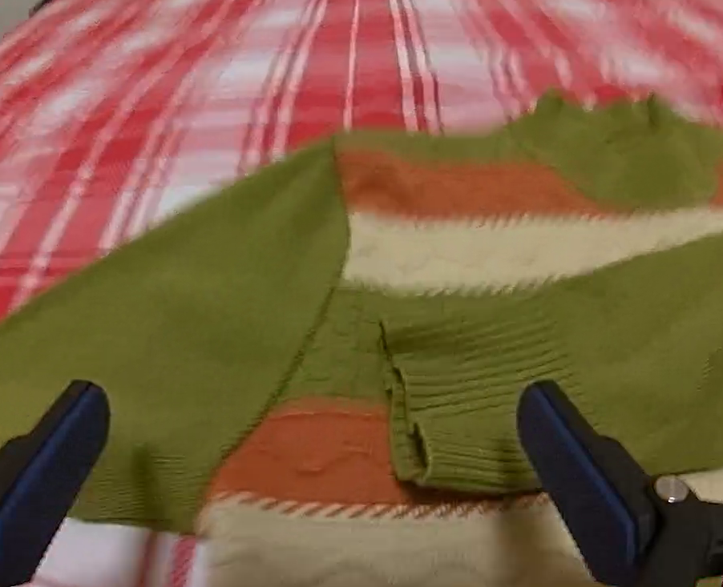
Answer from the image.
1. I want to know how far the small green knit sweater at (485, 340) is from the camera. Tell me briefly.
Approximately 17.3 cm.
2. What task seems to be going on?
Folding a garment
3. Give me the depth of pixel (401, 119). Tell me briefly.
Roughly 27.9 cm.
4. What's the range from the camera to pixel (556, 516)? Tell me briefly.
Close to 13.1 cm.
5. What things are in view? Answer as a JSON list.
["striped knit sweater", "plaid bed cover or cloth", "gripper fingers"]
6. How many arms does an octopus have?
Eight arms
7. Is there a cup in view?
No, there is no cup in view.
